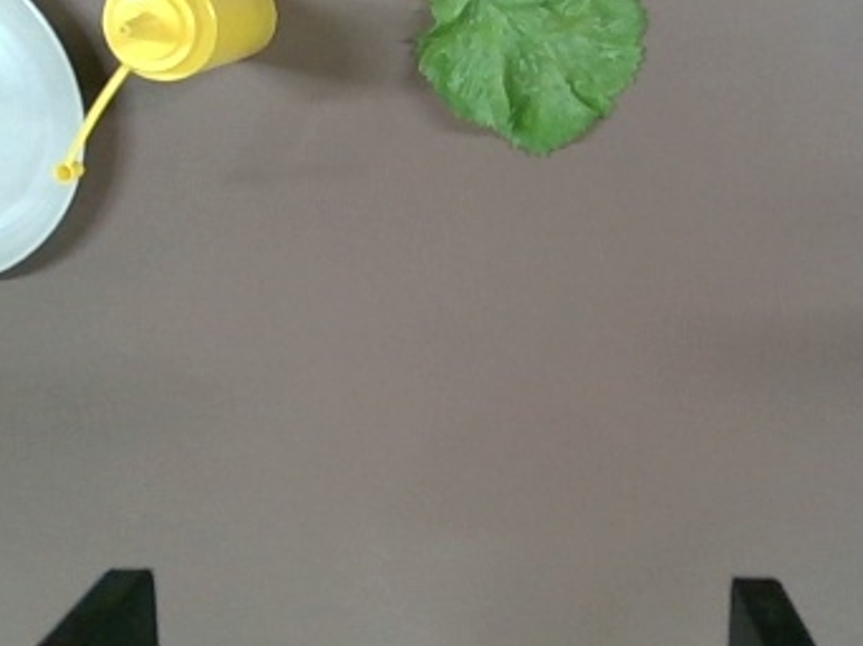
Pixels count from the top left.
**For the tool to point directly at the leaf, does it move up or down in the camera picture?
A. down
B. up**
B

**Left or right: which way must the jaws travel to line up with the leaf?
A. left
B. right**
B

**Is the gripper going to be short of the leaf even after moving 90 cm in the direction it points?
A. Yes
B. No**
B

